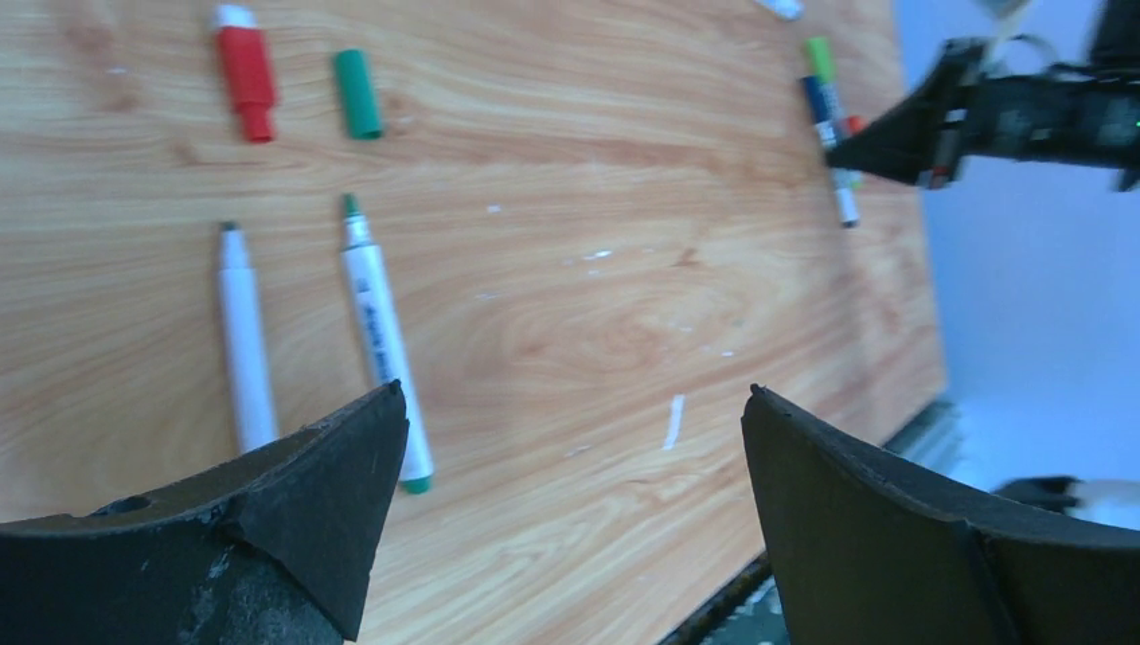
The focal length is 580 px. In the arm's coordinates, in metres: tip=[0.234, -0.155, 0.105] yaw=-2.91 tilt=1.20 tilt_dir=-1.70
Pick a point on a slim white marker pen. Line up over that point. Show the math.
Slim white marker pen: at (386, 356)
Going straight down, the gripper lands at: (400, 403)
Error right in the image ≈ -0.012 m
Error up in the image ≈ 0.016 m
Image right, in the arm's axes = (cos(yaw), sin(yaw)) = (cos(-2.91), sin(-2.91)) = (-0.973, -0.230)
Image up, in the arm's axes = (-sin(yaw), cos(yaw)) = (0.230, -0.973)
Move = error right × image right + error up × image up = -0.012 × (-0.973, -0.230) + 0.016 × (0.230, -0.973) = (0.015, -0.013) m
New position = tip + move = (0.234, -0.155) + (0.015, -0.013) = (0.249, -0.168) m
Distance to move = √(0.015² + (-0.013)²) = 0.01985 m
Lined up before the move (within 0.02 m)? 0.01985 < 0.02, so yes
